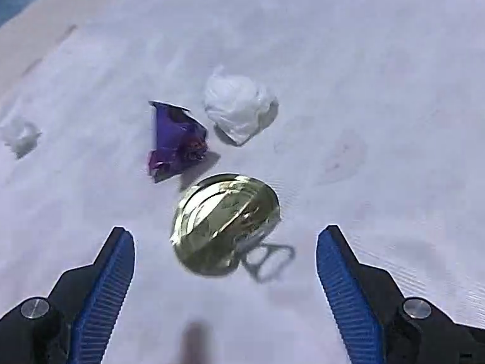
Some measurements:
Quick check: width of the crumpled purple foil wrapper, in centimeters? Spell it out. Three centimetres
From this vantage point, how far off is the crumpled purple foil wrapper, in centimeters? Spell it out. Twenty-one centimetres
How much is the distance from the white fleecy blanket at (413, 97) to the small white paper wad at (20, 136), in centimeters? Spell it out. Thirty-three centimetres
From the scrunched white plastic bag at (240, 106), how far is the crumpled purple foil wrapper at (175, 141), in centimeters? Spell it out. Five centimetres
